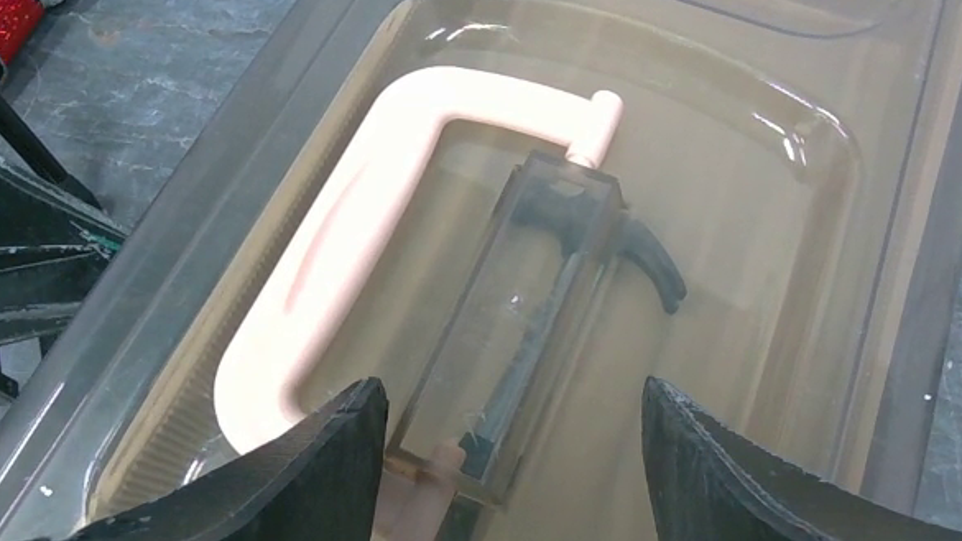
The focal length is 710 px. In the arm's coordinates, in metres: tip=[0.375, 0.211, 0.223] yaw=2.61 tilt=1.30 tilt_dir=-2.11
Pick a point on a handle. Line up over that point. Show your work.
Handle: at (282, 339)
Where the gripper would land: (512, 399)
Gap right in the picture ≈ -0.051 m
Gap up in the picture ≈ 0.014 m
Picture right, in the arm's axes = (cos(yaw), sin(yaw)) = (cos(2.61), sin(2.61)) = (-0.862, 0.507)
Picture up, in the arm's axes = (-sin(yaw), cos(yaw)) = (-0.507, -0.862)
Move = gap right * picture right + gap up * picture up = -0.051 * (-0.862, 0.507) + 0.014 * (-0.507, -0.862) = (0.037, -0.038) m
New position = tip + move = (0.375, 0.211) + (0.037, -0.038) = (0.412, 0.173) m
Distance to move = sqrt(0.037^2 + (-0.038)^2) = 0.053 m
Lined up to begin with (within 0.02 m)? 0.053 >= 0.02, so no
